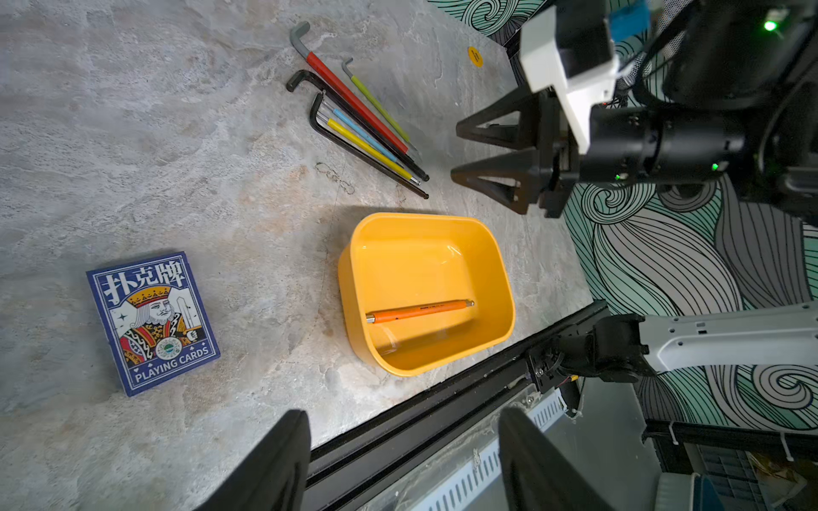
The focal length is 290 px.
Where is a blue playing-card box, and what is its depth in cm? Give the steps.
Pixel: (152, 323)
Edge pixels: (135, 262), (174, 377)
Size in pixels = √((174 - 135)² + (377 - 262)²) = 121 px
Actual size ≈ 8.9 cm
Depth = focal length × actual size / size in pixels = 290 × 8.9 / 121 = 21.3 cm
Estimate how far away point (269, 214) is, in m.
0.312
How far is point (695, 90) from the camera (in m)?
0.196
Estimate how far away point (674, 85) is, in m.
0.206
